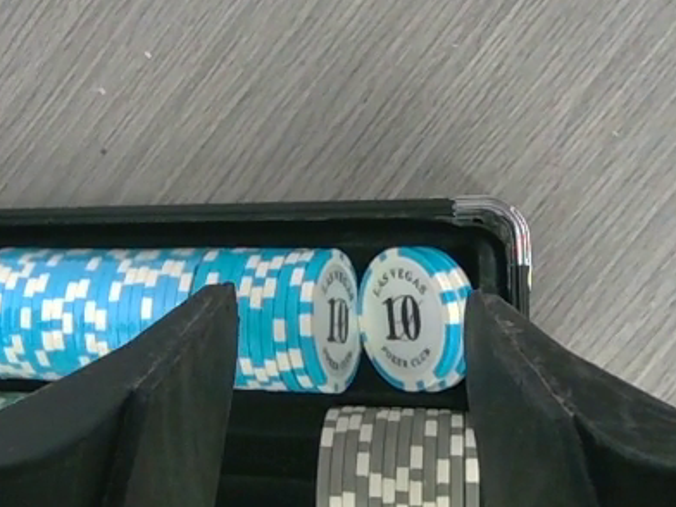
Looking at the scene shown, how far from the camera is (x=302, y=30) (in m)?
0.242

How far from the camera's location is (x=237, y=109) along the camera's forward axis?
9.74 inches

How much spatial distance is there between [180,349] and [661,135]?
0.551 ft

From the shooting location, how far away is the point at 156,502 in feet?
0.309

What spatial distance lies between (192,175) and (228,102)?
0.089 ft

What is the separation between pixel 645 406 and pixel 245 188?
178 millimetres

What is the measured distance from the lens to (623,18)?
0.718 feet

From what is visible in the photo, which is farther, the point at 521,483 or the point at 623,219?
the point at 623,219

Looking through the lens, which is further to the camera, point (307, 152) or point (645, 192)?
point (307, 152)

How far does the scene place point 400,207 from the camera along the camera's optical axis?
0.653 feet

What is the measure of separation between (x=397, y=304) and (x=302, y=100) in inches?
3.24

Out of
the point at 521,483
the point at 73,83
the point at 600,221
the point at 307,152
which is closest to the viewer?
the point at 521,483

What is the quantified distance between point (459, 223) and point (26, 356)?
12.6 cm

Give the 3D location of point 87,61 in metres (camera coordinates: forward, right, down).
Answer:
(0.261, -0.088, -0.068)

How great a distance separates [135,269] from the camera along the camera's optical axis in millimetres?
208

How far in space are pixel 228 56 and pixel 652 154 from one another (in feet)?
0.457

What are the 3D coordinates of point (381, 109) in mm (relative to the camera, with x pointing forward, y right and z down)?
(236, 14, -46)

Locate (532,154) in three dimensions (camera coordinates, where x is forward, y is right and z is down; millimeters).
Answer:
(225, 60, -31)

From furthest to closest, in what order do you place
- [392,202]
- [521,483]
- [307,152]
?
[307,152] → [392,202] → [521,483]

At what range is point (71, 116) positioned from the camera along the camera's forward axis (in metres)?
0.262

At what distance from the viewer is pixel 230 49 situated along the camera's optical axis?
0.815 feet

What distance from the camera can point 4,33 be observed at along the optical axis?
269mm
